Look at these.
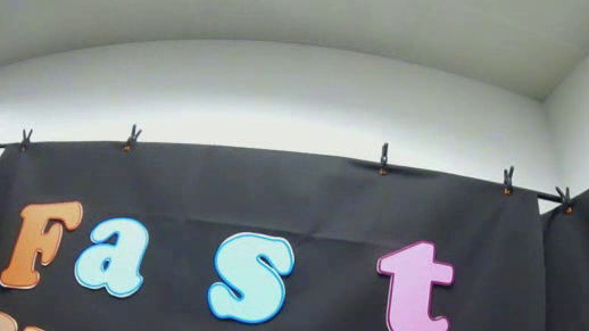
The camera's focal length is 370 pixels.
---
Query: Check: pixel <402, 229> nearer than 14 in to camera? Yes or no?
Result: no
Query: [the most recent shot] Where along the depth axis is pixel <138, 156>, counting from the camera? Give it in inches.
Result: 41.7 in
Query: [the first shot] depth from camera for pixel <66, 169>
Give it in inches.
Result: 42.5 in
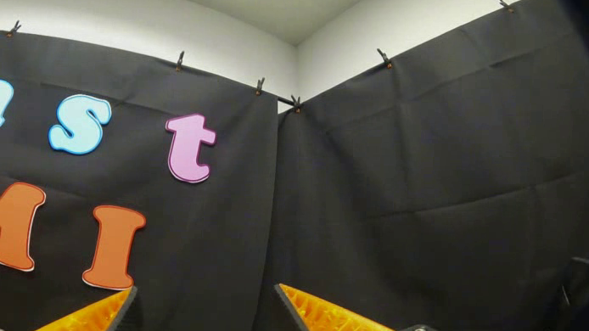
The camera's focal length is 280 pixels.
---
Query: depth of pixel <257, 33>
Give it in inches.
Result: 85.3 in
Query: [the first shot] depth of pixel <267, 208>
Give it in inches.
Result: 33.9 in
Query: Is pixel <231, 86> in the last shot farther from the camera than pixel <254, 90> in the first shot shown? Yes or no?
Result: no
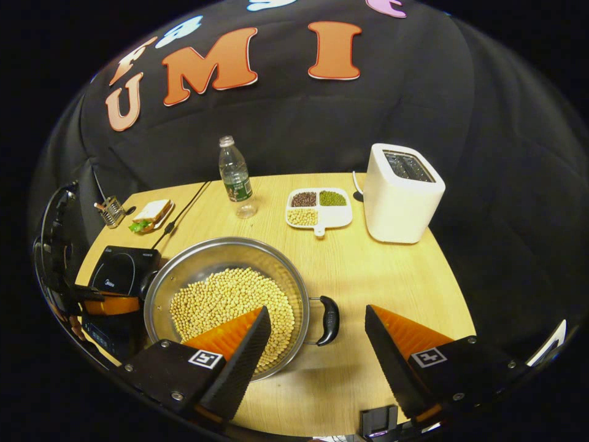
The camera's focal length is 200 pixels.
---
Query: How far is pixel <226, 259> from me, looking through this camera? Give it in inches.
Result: 13.4 in
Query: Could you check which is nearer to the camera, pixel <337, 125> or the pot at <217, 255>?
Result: the pot at <217, 255>
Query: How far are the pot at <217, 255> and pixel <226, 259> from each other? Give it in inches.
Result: 0.7 in
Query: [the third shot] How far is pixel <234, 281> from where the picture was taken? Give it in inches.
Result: 12.8 in
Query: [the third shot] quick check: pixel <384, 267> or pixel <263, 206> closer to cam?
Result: pixel <384, 267>
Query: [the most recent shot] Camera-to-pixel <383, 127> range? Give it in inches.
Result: 21.9 in
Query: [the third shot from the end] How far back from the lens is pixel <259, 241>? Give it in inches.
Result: 31.2 in
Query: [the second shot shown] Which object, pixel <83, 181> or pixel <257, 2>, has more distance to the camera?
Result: pixel <257, 2>
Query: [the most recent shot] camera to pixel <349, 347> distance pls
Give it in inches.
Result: 8.7 in
